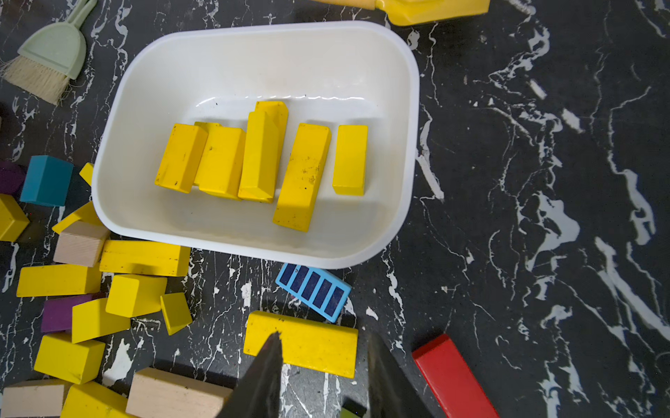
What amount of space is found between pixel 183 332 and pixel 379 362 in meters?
0.214

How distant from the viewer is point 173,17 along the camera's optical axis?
0.300 metres

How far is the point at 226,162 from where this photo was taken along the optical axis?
206mm

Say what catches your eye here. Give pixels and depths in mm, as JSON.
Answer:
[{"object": "yellow bar", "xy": [312, 347], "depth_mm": 181}, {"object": "tub", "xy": [235, 57], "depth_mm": 207}, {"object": "blue striped block", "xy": [314, 292], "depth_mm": 189}]

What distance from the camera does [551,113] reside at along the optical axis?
193mm

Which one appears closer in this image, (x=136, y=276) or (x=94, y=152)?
(x=136, y=276)

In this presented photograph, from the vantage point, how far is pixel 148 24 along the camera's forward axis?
0.306 metres

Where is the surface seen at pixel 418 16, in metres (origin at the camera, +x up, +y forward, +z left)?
(0.170, 0.219, -0.088)

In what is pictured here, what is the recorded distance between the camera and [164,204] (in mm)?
228

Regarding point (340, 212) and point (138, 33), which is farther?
point (138, 33)

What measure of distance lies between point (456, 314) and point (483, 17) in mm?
251

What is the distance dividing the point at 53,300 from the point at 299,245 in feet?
0.856

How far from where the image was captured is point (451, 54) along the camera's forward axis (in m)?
0.219

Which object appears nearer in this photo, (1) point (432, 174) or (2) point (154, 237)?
(2) point (154, 237)

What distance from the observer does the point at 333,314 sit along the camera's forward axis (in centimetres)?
18.3

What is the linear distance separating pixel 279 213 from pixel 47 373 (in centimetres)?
26.7

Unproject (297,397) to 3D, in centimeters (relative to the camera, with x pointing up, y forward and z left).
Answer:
(-14.1, 19.0, 2.2)

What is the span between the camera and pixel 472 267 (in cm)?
18.3
